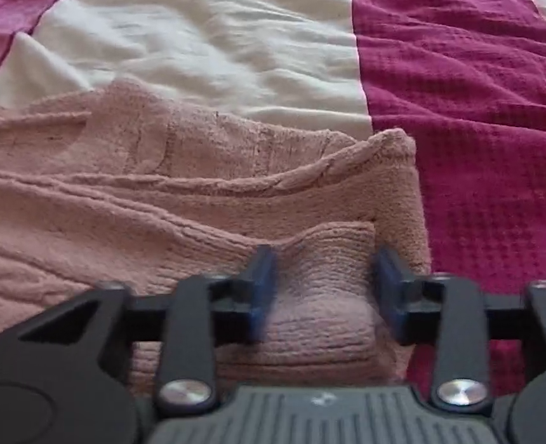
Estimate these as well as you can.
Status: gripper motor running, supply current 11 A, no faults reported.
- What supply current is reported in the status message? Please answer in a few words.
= 11 A
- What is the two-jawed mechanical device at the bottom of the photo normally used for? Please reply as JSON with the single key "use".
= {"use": "grasping and holding objects"}
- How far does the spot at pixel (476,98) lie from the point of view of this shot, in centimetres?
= 24.7
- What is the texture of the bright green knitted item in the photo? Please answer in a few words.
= The knitted item is pink, not green; it looks soft and ribbed.
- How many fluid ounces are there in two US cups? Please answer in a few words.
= 16 US fluid ounces
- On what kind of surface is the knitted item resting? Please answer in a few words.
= A magenta and white fabric covering
